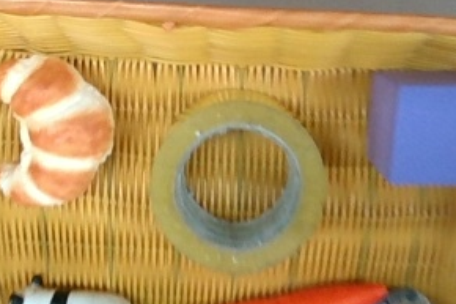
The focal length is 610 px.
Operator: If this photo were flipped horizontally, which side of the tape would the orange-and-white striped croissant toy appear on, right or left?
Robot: Right.
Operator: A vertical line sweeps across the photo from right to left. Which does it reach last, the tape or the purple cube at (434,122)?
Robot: The tape.
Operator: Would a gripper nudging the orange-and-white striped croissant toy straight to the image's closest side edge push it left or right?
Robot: Left.
